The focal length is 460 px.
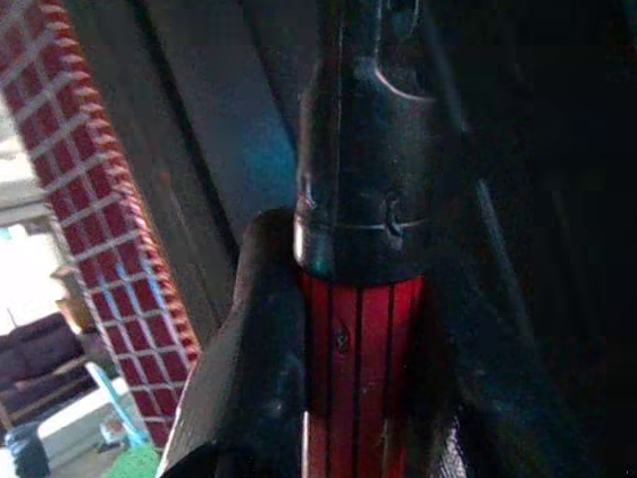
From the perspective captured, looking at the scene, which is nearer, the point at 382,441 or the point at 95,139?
the point at 382,441

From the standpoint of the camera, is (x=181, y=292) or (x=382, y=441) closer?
(x=382, y=441)

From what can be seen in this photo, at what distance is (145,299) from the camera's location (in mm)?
573

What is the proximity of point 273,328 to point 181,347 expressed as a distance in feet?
1.76

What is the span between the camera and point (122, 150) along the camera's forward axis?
0.56 metres

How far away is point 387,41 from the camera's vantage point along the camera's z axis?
0.203 feet

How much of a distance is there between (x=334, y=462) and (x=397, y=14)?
7.2 cm

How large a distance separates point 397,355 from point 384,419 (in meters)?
0.01

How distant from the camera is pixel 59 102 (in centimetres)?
56.4

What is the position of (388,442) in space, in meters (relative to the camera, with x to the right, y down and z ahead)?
(0.012, 0.035, 0.080)

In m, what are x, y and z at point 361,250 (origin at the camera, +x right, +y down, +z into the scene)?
(0.006, 0.002, 0.065)

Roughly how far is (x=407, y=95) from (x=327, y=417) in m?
0.05

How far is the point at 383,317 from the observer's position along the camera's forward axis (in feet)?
0.22

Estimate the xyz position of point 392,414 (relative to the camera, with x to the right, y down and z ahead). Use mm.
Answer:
(12, 29, 77)

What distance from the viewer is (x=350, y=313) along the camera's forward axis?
6.8cm

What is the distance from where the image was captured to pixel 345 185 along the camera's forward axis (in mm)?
64

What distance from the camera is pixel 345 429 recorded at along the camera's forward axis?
0.08 metres

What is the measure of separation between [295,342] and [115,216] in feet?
1.83

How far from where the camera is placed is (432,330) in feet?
0.23

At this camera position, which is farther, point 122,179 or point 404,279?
point 122,179
